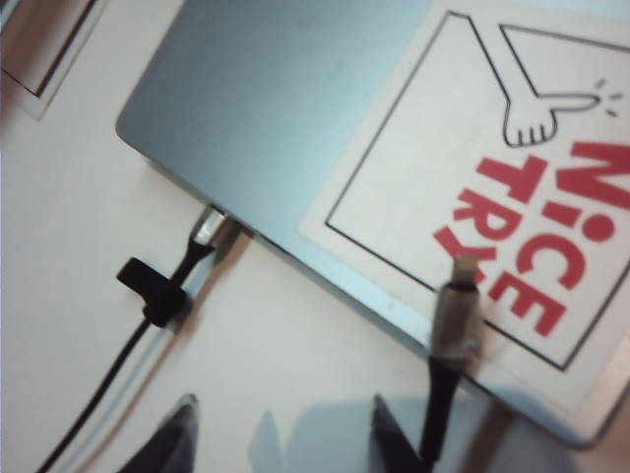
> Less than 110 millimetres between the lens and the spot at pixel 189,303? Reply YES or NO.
NO
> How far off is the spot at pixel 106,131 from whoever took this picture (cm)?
26 centimetres
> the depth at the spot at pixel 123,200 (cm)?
24 centimetres
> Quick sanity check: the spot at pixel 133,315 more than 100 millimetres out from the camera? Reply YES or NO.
YES
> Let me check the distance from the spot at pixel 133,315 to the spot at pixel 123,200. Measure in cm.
7 centimetres
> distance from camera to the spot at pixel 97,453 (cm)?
19 centimetres
